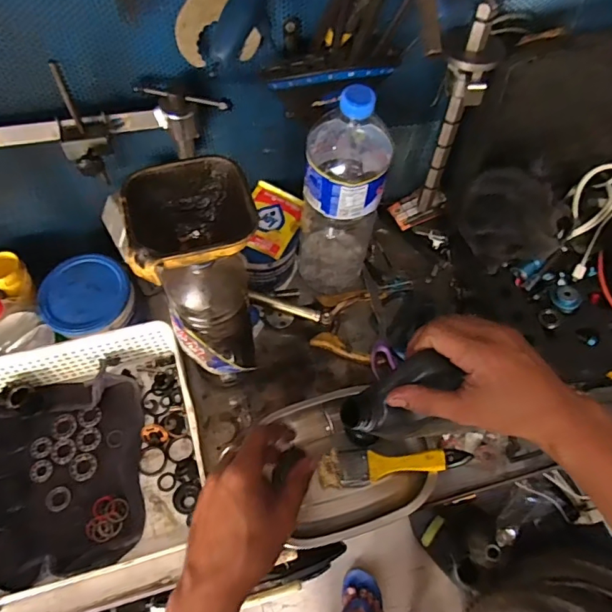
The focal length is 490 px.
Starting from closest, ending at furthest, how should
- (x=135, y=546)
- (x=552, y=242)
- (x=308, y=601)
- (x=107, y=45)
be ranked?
(x=107, y=45) → (x=135, y=546) → (x=552, y=242) → (x=308, y=601)

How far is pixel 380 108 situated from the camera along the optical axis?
563 mm

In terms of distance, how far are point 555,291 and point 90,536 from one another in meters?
0.618

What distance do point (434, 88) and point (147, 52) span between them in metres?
0.315

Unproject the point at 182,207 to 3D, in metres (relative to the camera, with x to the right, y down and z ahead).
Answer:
(-0.100, -0.080, 0.392)

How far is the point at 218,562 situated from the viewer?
35.7cm

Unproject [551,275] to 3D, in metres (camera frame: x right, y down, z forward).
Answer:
(0.327, -0.040, 0.648)

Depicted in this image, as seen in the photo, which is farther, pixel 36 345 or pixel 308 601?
pixel 308 601

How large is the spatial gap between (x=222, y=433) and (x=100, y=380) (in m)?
0.155

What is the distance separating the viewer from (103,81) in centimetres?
46.3

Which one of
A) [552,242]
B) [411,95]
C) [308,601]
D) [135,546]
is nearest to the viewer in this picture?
[135,546]

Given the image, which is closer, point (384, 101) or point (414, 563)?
point (384, 101)

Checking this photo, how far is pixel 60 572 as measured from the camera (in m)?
0.479

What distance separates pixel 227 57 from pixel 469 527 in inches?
47.68

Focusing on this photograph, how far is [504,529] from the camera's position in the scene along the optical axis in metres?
1.033

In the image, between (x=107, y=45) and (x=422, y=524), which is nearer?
(x=107, y=45)

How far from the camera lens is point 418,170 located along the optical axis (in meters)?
0.709

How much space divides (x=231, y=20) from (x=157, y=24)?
11.0 centimetres

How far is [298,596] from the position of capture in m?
1.203

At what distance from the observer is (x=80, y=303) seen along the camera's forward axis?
1.850ft

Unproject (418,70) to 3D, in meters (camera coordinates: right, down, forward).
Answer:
(0.124, -0.260, 0.536)

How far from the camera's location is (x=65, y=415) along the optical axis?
22.82 inches

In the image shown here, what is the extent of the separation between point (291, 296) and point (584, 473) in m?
0.403
